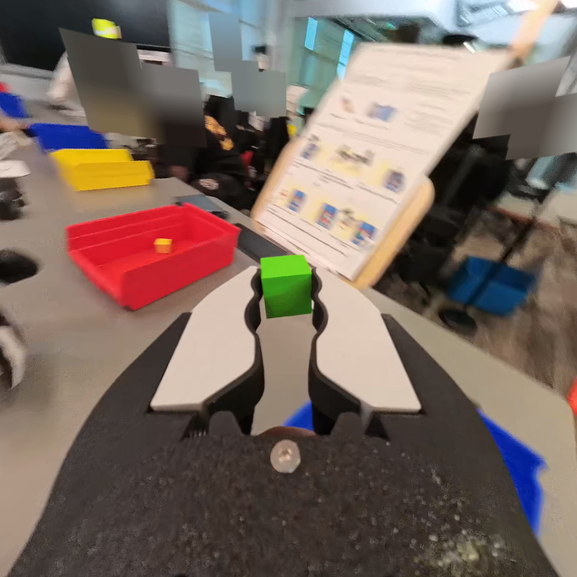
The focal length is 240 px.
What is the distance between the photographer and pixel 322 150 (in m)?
0.509

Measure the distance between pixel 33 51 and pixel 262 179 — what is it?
301.0 centimetres

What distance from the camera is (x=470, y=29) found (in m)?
3.903

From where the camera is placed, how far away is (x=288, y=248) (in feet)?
1.653

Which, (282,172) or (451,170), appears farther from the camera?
(451,170)

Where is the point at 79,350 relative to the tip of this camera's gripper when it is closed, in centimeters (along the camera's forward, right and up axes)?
(25.3, -34.2, -11.1)

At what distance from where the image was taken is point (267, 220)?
562 mm

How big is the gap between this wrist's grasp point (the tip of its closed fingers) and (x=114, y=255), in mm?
607

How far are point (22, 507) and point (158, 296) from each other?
0.330 meters

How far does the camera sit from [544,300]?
215.7 cm

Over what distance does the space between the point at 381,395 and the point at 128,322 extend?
0.507 m

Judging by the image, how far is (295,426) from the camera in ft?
0.879

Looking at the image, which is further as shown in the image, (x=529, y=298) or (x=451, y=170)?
(x=529, y=298)

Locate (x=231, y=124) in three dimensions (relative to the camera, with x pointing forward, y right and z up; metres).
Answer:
(1.323, -0.311, 0.898)

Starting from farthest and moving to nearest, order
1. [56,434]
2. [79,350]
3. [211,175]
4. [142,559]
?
[211,175] > [79,350] > [56,434] > [142,559]

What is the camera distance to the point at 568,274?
2.704 metres

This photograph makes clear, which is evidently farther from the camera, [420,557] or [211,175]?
[211,175]

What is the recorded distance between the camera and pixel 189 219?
69.8 cm

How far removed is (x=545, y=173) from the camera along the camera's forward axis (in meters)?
1.195

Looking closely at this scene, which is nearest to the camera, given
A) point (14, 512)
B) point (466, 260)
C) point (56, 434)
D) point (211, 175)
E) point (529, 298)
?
point (14, 512)

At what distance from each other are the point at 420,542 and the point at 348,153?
54.5cm

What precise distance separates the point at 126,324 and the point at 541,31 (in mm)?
5744

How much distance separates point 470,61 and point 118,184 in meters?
1.181

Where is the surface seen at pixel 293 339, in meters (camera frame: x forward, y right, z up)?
(0.483, 0.011, -0.102)

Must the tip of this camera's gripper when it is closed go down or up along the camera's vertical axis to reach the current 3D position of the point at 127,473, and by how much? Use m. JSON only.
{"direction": "down", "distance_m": 0.045}

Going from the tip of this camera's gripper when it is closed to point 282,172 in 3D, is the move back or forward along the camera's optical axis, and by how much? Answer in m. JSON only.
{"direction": "forward", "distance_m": 0.416}

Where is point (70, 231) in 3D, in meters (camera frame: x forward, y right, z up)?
(0.493, -0.445, 0.117)
